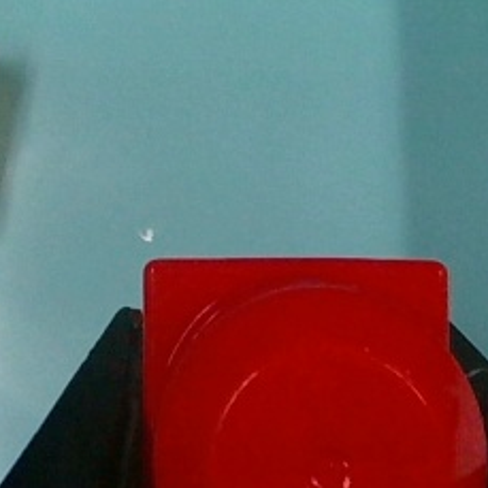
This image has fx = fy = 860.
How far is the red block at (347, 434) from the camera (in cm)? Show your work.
Actual span ≈ 2.9 cm
Edges: (145, 434), (486, 434)
Apparent span = 486 - 145 = 341 px
Distance from the camera = focal length · actual span / apparent span = 860 · 2.9 / 341 = 7.3 cm
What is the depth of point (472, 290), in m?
0.25
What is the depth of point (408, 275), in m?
0.09
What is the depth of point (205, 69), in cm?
28.6
